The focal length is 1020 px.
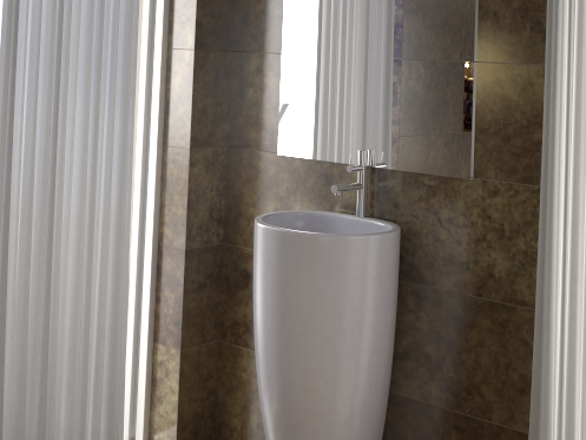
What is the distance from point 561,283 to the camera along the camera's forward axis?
3050 millimetres

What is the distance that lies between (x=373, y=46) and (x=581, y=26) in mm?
734

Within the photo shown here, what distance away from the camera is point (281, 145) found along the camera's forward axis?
367cm

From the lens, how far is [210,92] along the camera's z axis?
3731 mm

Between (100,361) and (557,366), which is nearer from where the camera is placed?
(557,366)

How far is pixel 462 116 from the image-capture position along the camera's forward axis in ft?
10.5

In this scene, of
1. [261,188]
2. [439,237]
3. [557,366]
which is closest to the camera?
[557,366]

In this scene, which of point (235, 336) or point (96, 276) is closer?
point (96, 276)

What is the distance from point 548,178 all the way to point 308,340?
2.77ft

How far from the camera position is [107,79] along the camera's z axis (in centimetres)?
331

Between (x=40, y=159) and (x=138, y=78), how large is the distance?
0.77 metres

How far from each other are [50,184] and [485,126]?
1351 mm

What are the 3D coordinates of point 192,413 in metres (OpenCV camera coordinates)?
(-0.37, 0.68, 3.90)

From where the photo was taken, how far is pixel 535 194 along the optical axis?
3.10 metres

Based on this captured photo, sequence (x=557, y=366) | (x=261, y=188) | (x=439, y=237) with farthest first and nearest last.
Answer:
1. (x=261, y=188)
2. (x=439, y=237)
3. (x=557, y=366)

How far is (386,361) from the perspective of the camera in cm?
328

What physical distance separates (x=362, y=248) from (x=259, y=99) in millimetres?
853

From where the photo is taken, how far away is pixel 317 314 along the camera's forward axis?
3.13m

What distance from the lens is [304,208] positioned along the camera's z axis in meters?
3.64

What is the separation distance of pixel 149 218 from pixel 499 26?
58.0 inches

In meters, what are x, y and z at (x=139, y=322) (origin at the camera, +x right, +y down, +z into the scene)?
(-0.56, 0.36, 3.89)

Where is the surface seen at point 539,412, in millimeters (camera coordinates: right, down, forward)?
(696, 524, 3133)
